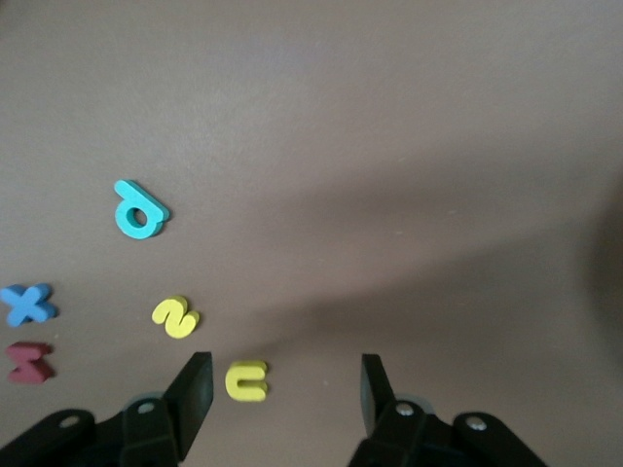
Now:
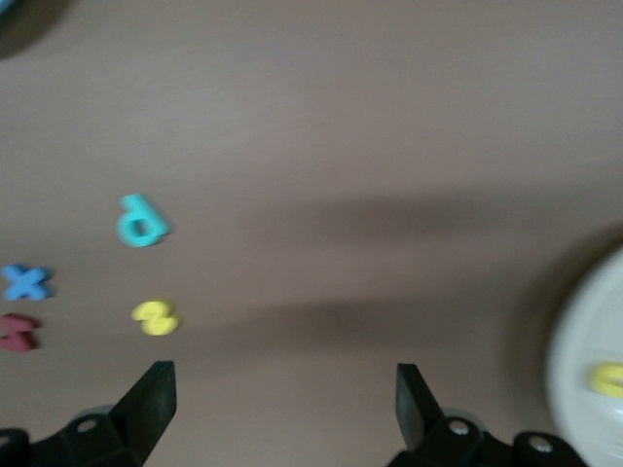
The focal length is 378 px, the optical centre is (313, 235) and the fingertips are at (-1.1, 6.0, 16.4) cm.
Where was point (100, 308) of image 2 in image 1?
[114, 318]
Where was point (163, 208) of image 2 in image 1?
[160, 191]
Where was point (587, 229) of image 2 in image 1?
out of view
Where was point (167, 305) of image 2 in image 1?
[186, 302]
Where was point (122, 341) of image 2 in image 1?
[144, 351]
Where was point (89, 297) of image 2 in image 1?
[98, 307]
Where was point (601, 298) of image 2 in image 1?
out of view
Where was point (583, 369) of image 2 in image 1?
out of view
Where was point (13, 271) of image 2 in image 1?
[11, 294]
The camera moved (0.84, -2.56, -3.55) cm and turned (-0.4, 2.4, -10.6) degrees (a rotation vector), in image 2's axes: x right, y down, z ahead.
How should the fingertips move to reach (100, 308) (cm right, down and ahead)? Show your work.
Match in image 1: (114, 318)
Lens distortion: small
Without the rotation = (114, 318) rotated by (0.4, -2.4, 10.6) degrees = (82, 277)
Parallax in y = 277 − 308 = -31 px
Pixels from centre = 277 − 235 = 42 px
Depth = (focal length × move down − pixels from centre × move ahead) ÷ parallax = (378 × (-2.56) − 42 × (-3.55)) ÷ (-31) = (-967.68 − (-149.1)) ÷ (-31) = -818.58 ÷ (-31) = 26.4 cm
Right of the camera ≈ -15.1 cm
Down from the camera ≈ 5.2 cm
Offset = (right, down, depth) − fingertips = (-15.1, 5.2, 26.4) − (-1.1, 6.0, 16.4) = (-14.0, -0.8, 10.0) cm
Is that point where the fingertips would close? no
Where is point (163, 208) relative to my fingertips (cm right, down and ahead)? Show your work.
Match in image 1: (160, 191)
Lens distortion: small
Without the rotation = (160, 191) rotated by (0.4, -2.4, 10.6) degrees = (152, 158)
Parallax in y = 158 − 208 = -50 px
Pixels from centre = 158 − 235 = -77 px
Depth = (focal length × move down − pixels from centre × move ahead) ÷ parallax = (378 × (-2.56) − (-77) × (-3.55)) ÷ (-50) = (-967.68 − 273.35) ÷ (-50) = -1241.03 ÷ (-50) = 24.8 cm
Right of the camera ≈ -10.0 cm
Down from the camera ≈ -1.7 cm
Offset = (right, down, depth) − fingertips = (-10.0, -1.7, 24.8) − (-1.1, 6.0, 16.4) = (-8.9, -7.7, 8.4) cm
Is that point where the fingertips would close? no
